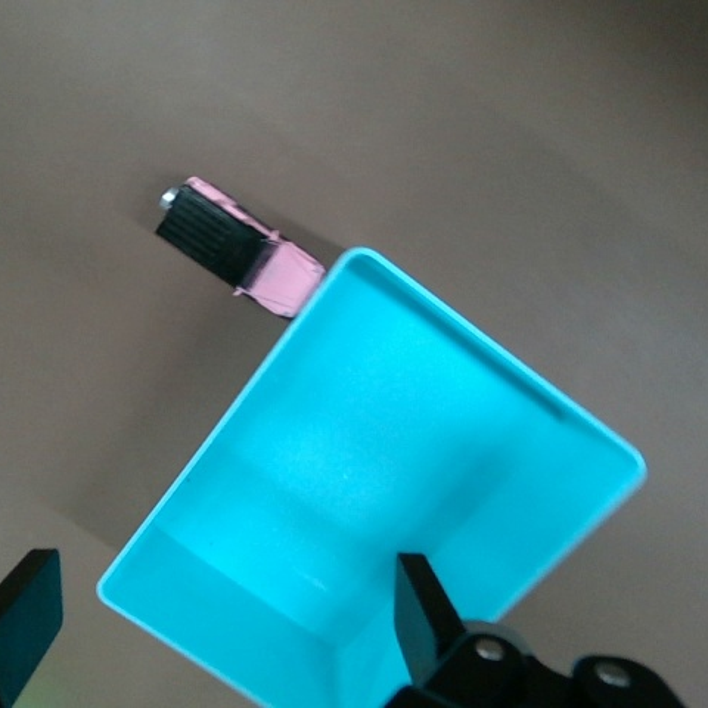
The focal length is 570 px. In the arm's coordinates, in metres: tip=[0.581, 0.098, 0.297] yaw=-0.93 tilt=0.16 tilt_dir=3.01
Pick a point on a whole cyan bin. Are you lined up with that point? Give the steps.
Whole cyan bin: at (387, 434)
Going straight down, the gripper lands at: (293, 348)
Gap right in the picture ~ 0.075 m
Gap up in the picture ~ -0.071 m
Picture right, in the arm's axes = (cos(yaw), sin(yaw)) = (cos(-0.93), sin(-0.93)) = (0.598, -0.802)
Picture up, in the arm's axes = (-sin(yaw), cos(yaw)) = (0.802, 0.598)
Move = gap right * picture right + gap up * picture up = 0.075 * (0.598, -0.802) + (-0.071) * (0.802, 0.598) = (-0.012, -0.103) m
Target = tip + move = (0.581, 0.098) + (-0.012, -0.103) = (0.569, -0.005) m
Distance to move = sqrt((-0.012)**2 + (-0.103)**2) = 0.104 m
Lined up (within 0.02 m)? 0.104 >= 0.02, so no
